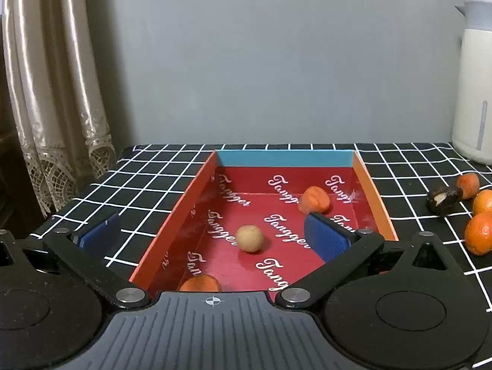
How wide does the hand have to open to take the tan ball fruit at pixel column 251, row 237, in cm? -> Roughly 2.6 cm
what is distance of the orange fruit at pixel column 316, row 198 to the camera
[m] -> Roughly 0.272 m
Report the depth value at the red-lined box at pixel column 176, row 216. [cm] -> Roughly 21.9 cm
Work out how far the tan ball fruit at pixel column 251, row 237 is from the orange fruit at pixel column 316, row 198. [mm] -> Roughly 90 mm
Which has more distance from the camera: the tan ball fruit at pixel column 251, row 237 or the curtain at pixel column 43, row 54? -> The curtain
